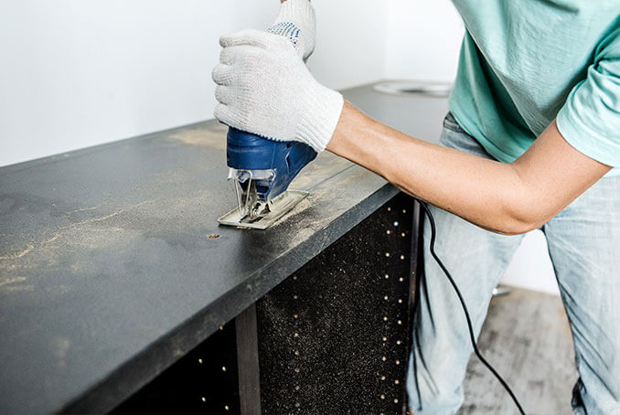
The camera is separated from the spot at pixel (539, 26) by 0.947 m.
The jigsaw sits 0.908 m from the camera.
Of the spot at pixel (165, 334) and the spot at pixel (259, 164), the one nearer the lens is the spot at pixel (165, 334).
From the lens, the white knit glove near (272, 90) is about 0.883 m away.
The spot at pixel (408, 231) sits 1.294 m from the camera.
